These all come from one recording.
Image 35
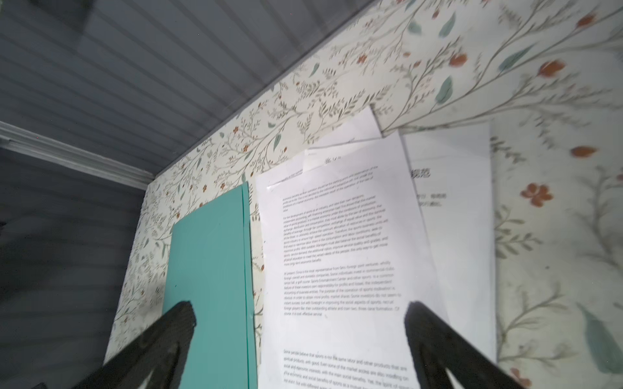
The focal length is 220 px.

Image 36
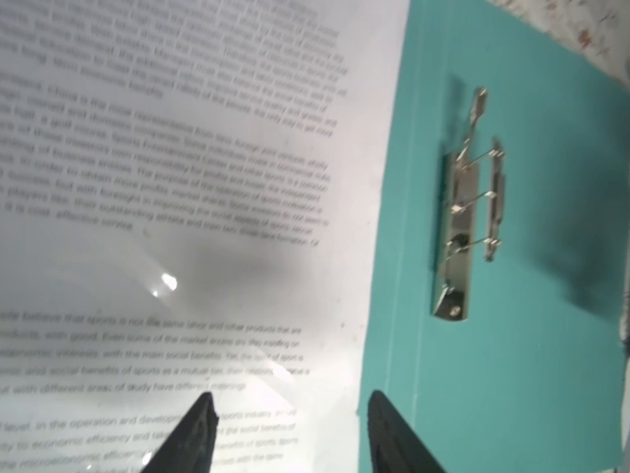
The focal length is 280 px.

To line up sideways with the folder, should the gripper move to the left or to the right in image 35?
Left
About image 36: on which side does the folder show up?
Right
